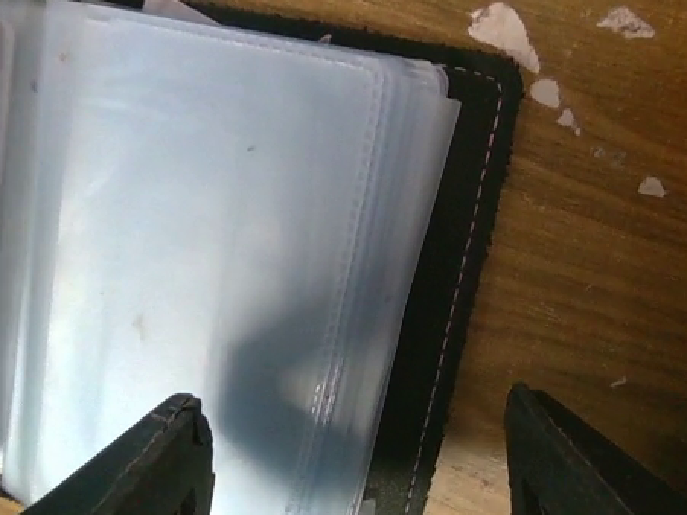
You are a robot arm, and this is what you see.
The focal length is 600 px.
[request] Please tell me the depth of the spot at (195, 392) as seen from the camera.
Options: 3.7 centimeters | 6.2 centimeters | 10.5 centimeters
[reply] 10.5 centimeters
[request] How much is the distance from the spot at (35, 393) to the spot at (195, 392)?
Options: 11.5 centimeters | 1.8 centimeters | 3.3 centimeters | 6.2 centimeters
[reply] 3.3 centimeters
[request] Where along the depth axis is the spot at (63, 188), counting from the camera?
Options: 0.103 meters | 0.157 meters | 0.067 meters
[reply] 0.103 meters
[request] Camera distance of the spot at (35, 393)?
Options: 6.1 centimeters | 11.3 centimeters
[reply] 11.3 centimeters
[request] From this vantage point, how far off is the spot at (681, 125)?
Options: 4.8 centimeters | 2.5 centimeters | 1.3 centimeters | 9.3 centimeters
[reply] 9.3 centimeters
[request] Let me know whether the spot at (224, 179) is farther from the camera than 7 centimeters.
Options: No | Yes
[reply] Yes
